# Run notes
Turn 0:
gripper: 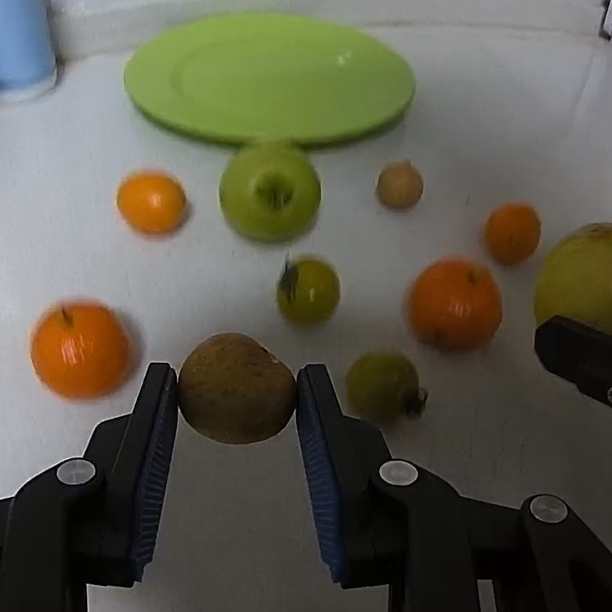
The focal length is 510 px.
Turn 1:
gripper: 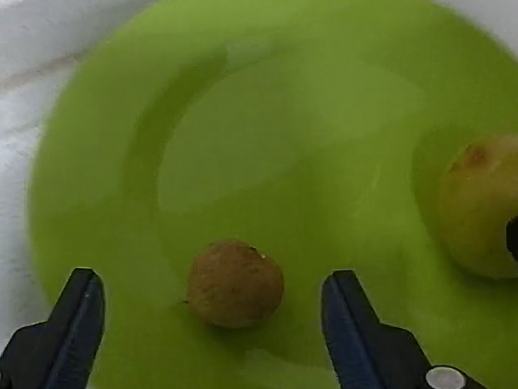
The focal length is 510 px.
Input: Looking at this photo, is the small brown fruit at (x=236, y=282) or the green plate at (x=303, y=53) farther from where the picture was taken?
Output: The green plate.
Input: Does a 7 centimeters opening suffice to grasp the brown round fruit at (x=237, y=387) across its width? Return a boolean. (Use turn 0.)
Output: True
